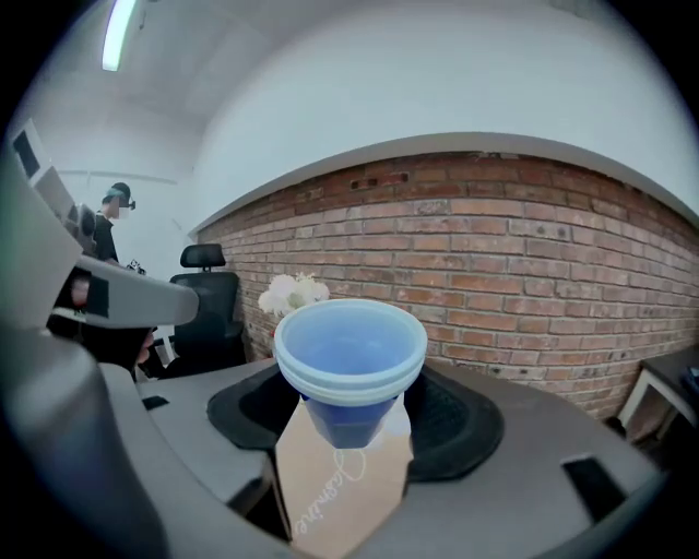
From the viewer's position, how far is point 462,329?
0.47 metres

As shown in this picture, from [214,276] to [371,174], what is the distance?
119.3 centimetres

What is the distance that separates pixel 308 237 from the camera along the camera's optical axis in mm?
736

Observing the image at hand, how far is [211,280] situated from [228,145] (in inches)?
39.86

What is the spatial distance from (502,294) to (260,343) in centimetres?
132.8

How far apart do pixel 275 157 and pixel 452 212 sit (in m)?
0.76

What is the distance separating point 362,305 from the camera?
0.10m

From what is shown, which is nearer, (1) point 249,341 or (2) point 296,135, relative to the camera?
(2) point 296,135

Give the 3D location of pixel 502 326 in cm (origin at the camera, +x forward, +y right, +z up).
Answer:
(40.3, 47.9, -15.4)

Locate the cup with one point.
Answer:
(351, 349)

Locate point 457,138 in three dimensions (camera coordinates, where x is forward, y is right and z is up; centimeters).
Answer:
(32.4, 28.9, 38.6)

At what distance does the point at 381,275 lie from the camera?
58.7 centimetres

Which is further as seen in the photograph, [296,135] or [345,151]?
[296,135]

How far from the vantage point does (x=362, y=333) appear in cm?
9.8

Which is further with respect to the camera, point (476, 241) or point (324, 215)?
point (324, 215)

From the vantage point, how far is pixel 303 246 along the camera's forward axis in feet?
2.48

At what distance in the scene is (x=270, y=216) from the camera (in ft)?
2.84

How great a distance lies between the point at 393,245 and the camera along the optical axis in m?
0.56
